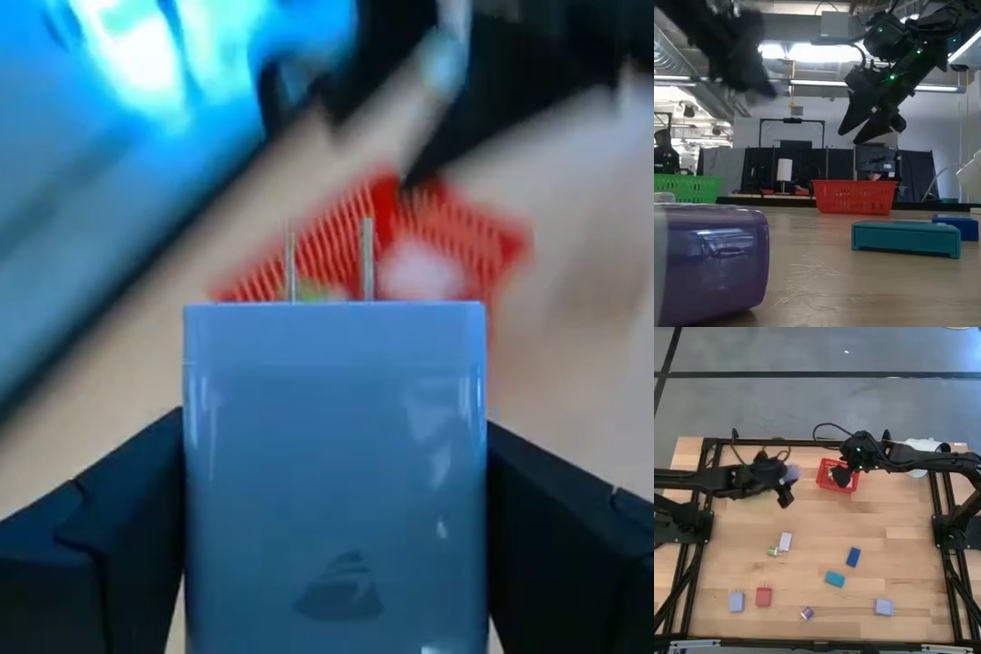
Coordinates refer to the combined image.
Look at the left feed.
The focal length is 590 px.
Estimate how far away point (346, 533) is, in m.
0.085
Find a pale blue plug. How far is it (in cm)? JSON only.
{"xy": [335, 473], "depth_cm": 8.6}
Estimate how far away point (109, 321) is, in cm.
40.4
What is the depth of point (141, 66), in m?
2.332
